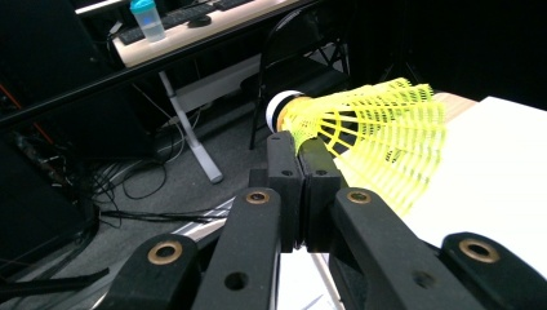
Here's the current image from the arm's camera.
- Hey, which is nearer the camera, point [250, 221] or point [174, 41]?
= point [250, 221]
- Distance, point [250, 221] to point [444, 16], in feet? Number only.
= 5.0
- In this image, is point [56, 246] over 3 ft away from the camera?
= Yes
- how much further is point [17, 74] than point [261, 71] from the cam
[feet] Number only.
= 0.8
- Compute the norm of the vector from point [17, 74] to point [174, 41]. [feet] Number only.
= 2.8
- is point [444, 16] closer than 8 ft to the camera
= Yes
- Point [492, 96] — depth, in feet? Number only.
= 4.0
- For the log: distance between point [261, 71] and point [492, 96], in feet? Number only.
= 3.3
